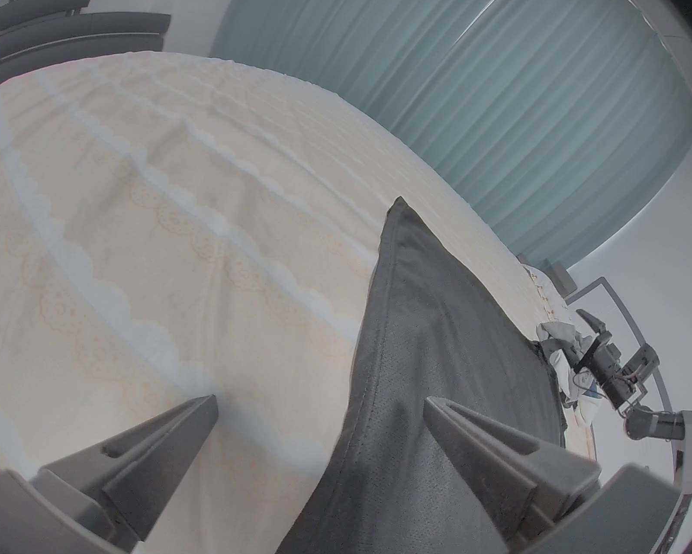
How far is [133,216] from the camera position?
0.091 meters

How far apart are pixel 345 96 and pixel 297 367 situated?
65.24 inches

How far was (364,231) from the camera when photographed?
0.222 m

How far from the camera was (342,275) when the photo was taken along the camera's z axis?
0.163m

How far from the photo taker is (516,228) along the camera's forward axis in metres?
1.418

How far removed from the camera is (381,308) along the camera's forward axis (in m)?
0.162

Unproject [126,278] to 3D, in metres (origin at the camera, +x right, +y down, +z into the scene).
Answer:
(-0.101, -0.001, 0.075)

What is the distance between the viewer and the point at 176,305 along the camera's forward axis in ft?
0.278

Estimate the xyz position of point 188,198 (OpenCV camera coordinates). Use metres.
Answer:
(-0.100, -0.053, 0.121)

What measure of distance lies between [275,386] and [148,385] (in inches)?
2.14

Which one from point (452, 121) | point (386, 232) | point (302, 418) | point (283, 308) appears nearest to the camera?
point (302, 418)

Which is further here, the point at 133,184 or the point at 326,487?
the point at 133,184

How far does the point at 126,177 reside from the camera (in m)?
0.098

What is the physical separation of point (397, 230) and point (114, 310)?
0.260m

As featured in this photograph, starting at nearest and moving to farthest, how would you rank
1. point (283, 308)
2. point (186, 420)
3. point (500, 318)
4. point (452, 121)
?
point (186, 420) < point (283, 308) < point (500, 318) < point (452, 121)

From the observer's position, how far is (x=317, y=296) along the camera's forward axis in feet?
0.455

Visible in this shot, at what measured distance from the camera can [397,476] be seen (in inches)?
3.61

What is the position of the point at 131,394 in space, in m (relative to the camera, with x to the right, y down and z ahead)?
(-0.080, 0.044, 0.055)

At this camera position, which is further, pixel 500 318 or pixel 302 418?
pixel 500 318

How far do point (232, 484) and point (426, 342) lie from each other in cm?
15.6

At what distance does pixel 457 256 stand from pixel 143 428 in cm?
43.2

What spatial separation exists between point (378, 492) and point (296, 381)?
7.1 cm

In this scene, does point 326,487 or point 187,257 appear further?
point 187,257
